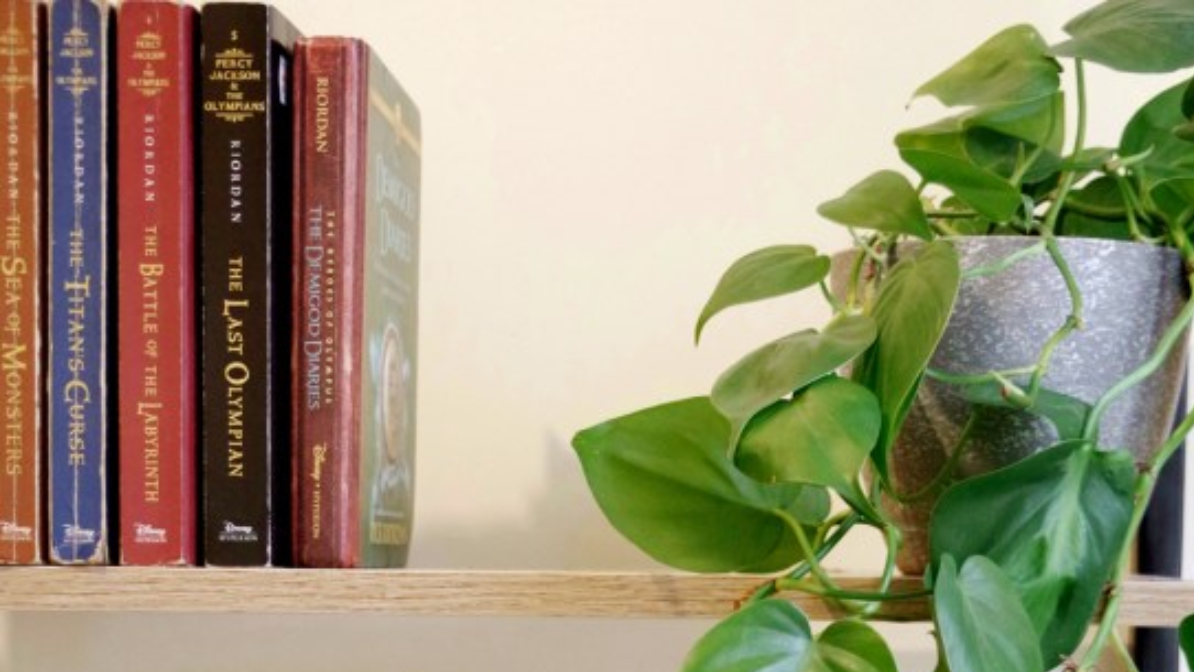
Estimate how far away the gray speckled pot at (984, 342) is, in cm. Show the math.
Endpoints: (830, 287), (1186, 287)
Physical span ≈ 17.2 cm
Span in the image = 1186 − 830 = 356 px
Focal length ≈ 1500 px
Depth = focal length × physical span ÷ span in the image = 1500 × 17.2 ÷ 356 = 72.5 cm
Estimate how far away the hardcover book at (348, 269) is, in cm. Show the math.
Endpoints: (359, 39), (355, 568)
Physical span ≈ 27.9 cm
Span in the image = √((359 − 355)² + (568 − 39)²) = 529 px
Depth = focal length × physical span ÷ span in the image = 1500 × 27.9 ÷ 529 = 79.1 cm
